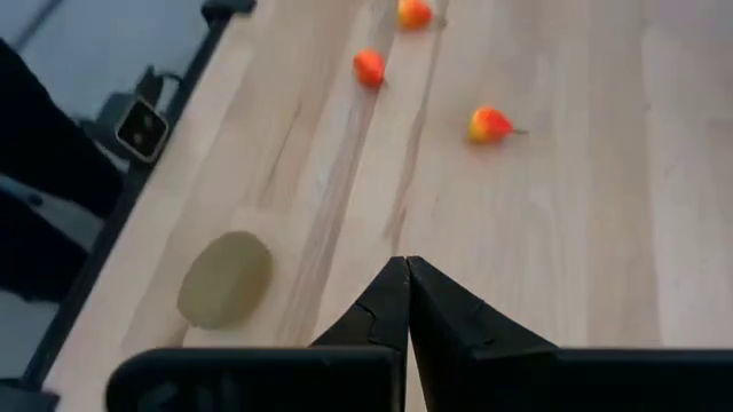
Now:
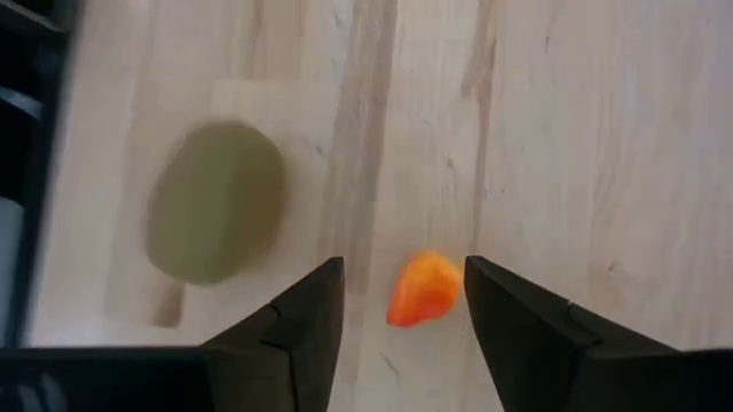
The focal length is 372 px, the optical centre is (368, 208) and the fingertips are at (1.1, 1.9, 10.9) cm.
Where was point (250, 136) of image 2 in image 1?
[256, 243]
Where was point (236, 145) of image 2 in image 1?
[246, 245]
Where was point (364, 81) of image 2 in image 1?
[328, 220]
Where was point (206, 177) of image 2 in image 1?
[227, 262]
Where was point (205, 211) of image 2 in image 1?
[223, 280]
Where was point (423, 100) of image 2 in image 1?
[361, 236]
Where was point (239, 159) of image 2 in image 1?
[248, 255]
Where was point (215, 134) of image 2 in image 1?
[237, 239]
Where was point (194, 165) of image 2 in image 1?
[221, 254]
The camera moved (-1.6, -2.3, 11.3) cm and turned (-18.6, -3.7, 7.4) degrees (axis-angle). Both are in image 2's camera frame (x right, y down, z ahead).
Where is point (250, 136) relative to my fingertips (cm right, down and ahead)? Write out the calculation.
In image 1: (256, 243)
Lens distortion: small
With the camera's turn undone = (256, 243) rotated by (18.6, 3.7, -7.4) degrees = (278, 134)
Disparity in x = 278 - 250 = 28 px
Pixels from centre = 278 - 368 = -90 px
Depth = (focal length * move right - pixels from centre * move ahead) / disparity = (372 * (-1.6) - (-90) * 11.3) / 28 = (-595.2 - (-1017)) / 28 = 421.8 / 28 = 15.1 cm
Right of the camera = (x - centre x) * depth / focal length = (250 - 368) * 15.1 / 372 = -4.8 cm
Down from the camera = (y - centre y) * depth / focal length = (136 - 208) * 15.1 / 372 = -2.9 cm
Offset = (right, down, depth) - fingertips = (-4.8, -2.9, 15.1) - (1.1, 1.9, 10.9) = (-5.9, -4.8, 4.2) cm
Is that point where the fingertips would close? no
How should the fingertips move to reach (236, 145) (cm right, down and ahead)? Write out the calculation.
In image 1: (246, 245)
Lens distortion: small
With the camera's turn undone = (246, 245) rotated by (18.6, 3.7, -7.4) degrees = (269, 137)
Disparity in x = 269 - 236 = 33 px
Pixels from centre = 269 - 368 = -99 px
Depth = (focal length * move right - pixels from centre * move ahead) / disparity = (372 * (-1.6) - (-99) * 11.3) / 33 = (-595.2 - (-1118.7)) / 33 = 523.5 / 33 = 15.9 cm
Right of the camera = (x - centre x) * depth / focal length = (236 - 368) * 15.9 / 372 = -5.6 cm
Down from the camera = (y - centre y) * depth / focal length = (145 - 208) * 15.9 / 372 = -2.7 cm
Offset = (right, down, depth) - fingertips = (-5.6, -2.7, 15.9) - (1.1, 1.9, 10.9) = (-6.7, -4.6, 5.0) cm
Is that point where the fingertips would close? no
